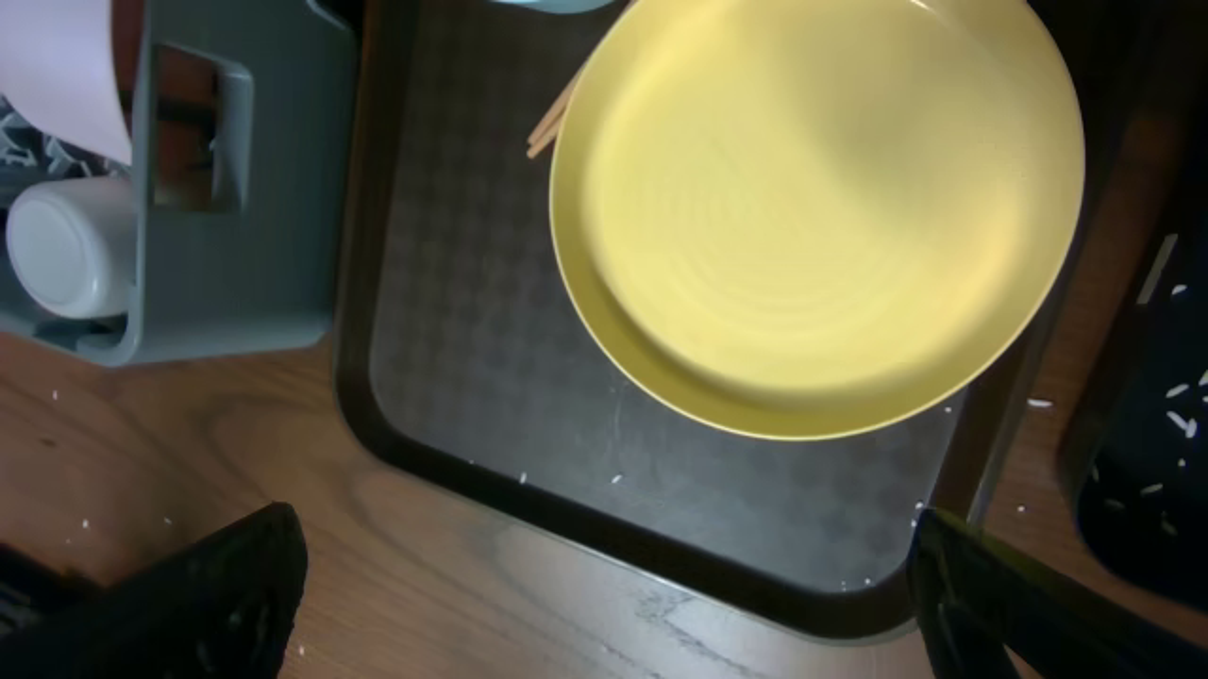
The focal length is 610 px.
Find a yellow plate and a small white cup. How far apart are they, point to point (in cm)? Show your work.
Yellow plate: pixel (816, 187), depth ≈ 23.8 cm
Small white cup: pixel (72, 219), depth ≈ 24.0 cm
Offset across the image ≈ 29.3 cm
Depth offset = 24.0 − 23.8 = 0.2 cm
Straight-line distance = √(offset across the image² + depth offset²) = √(29.3² + 0.2²) = 29.3 cm
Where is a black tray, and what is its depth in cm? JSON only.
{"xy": [487, 402], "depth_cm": 30.3}
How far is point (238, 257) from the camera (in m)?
0.270
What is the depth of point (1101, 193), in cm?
20.8
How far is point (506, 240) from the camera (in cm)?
28.8
